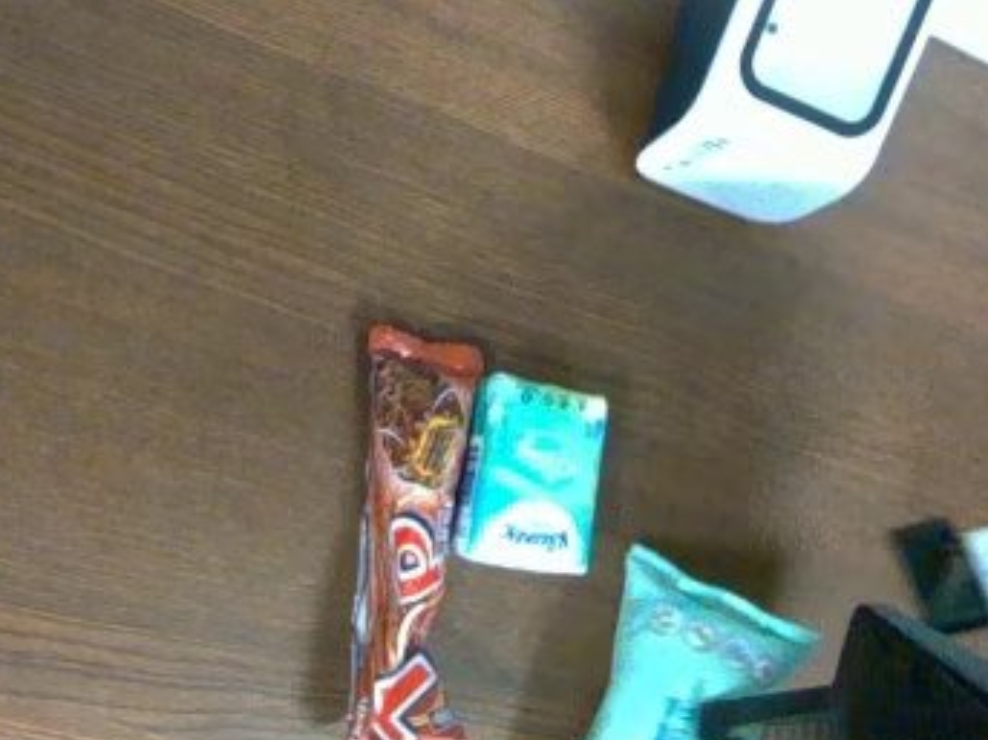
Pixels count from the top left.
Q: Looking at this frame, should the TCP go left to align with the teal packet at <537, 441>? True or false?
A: False.
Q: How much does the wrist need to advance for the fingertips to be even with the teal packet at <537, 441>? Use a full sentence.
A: The gripper's remaining advance to be level with the teal packet at <537, 441> is 0.250 metres.
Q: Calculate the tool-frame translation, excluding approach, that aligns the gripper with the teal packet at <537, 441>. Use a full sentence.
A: To line the gripper up with the teal packet at <537, 441> in its own frame, it should move 0.062 metres right and 0.133 metres down.
